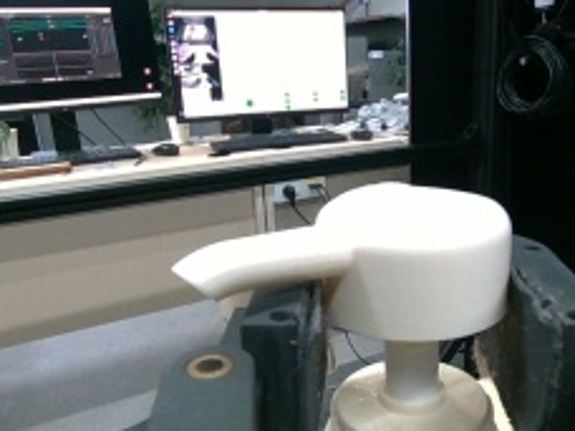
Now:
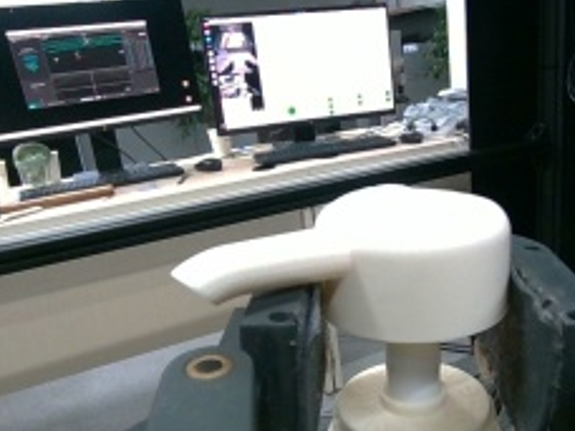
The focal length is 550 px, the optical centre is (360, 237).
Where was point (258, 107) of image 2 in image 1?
[217, 97]
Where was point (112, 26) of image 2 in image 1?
[77, 11]
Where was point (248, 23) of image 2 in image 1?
[210, 18]
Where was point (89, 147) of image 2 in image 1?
[48, 127]
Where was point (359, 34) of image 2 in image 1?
[316, 34]
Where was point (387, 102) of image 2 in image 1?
[341, 100]
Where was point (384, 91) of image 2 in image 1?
[339, 90]
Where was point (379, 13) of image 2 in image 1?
[336, 16]
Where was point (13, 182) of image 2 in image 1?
out of view
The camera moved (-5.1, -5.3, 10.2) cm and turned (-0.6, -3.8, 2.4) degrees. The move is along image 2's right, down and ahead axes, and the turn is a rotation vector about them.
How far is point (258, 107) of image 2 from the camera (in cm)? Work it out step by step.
Same point in image 1: (217, 97)
Lens distortion: small
Without the rotation = (217, 97) rotated by (0.6, 3.8, -2.4) degrees = (249, 98)
Shift in x = 249 − 258 = -9 px, too small to triangulate
Estimated depth ≈ 177.3 cm
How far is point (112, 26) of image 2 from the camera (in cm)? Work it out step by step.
Same point in image 1: (77, 11)
Lens distortion: small
Without the rotation = (77, 11) rotated by (0.6, 3.8, -2.4) degrees = (112, 22)
Shift in y = 22 − 26 = -4 px, too small to triangulate
Estimated depth ≈ 161.2 cm
